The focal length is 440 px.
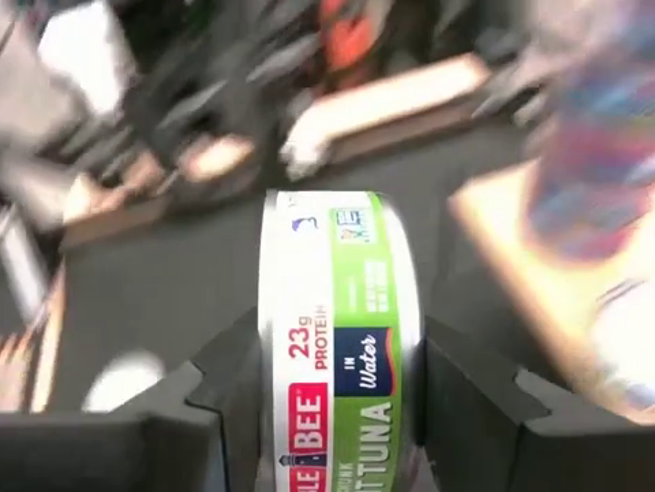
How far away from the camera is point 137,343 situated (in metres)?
0.531

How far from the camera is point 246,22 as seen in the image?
25.7 cm

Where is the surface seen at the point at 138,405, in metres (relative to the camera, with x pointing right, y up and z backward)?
(-0.026, -0.022, -0.059)

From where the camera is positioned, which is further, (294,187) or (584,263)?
(294,187)

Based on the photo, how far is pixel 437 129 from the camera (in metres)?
0.674

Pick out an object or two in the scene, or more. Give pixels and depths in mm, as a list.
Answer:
- green-and-white tin [340,343]: 85 mm

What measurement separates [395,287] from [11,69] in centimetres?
416.1

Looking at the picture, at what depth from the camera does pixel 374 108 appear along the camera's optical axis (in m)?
0.742

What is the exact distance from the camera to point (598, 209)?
0.299 meters

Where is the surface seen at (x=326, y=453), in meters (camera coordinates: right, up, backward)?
(0.000, -0.040, -0.086)

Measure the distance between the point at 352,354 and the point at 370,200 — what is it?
0.040 m

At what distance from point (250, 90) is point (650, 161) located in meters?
0.238

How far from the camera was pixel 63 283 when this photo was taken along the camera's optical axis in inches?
23.99

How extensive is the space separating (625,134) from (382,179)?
0.393 m

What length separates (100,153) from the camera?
273 millimetres

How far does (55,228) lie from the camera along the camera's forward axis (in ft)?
2.097

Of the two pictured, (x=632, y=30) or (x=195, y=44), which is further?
(x=195, y=44)

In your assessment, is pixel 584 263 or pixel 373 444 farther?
pixel 584 263
